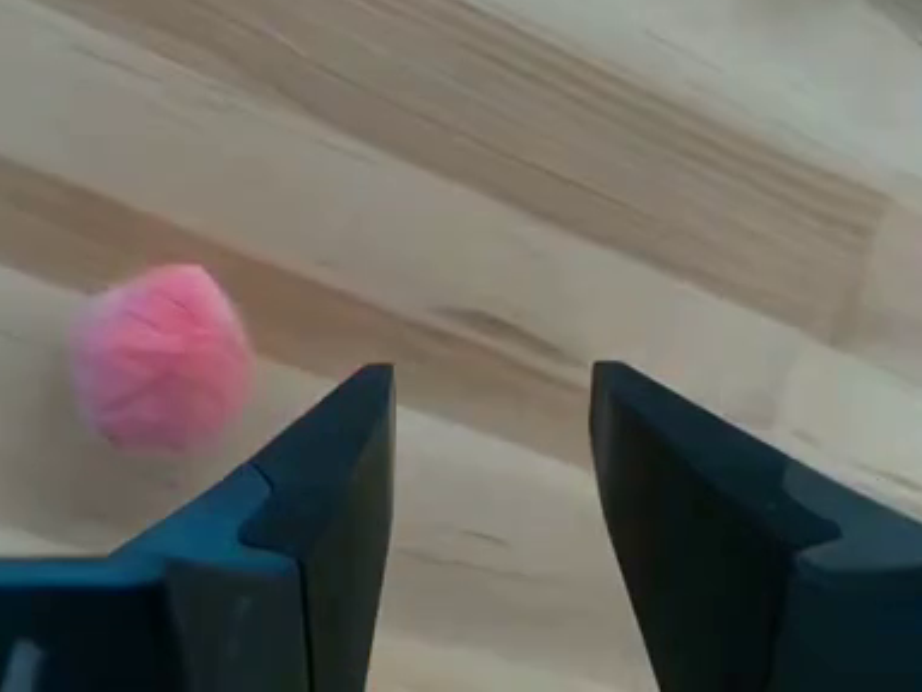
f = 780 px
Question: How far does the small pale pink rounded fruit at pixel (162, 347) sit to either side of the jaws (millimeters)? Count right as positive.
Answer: -50

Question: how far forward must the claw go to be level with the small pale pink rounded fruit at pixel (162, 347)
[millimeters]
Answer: 7

